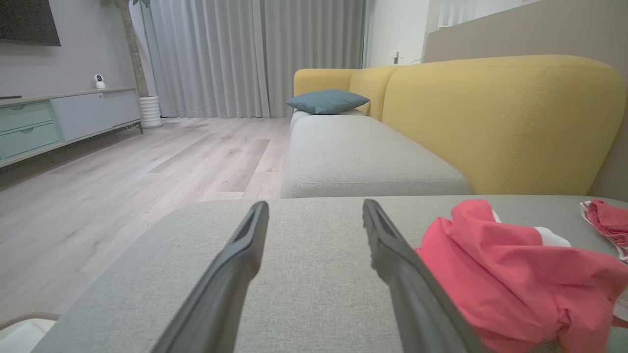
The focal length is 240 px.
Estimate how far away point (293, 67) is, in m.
3.503
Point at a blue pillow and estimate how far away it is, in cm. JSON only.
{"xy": [326, 100], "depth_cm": 173.5}
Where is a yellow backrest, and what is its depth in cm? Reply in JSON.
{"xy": [500, 118], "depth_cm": 63.8}
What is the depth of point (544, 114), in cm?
55.8
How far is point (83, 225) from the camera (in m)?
1.037
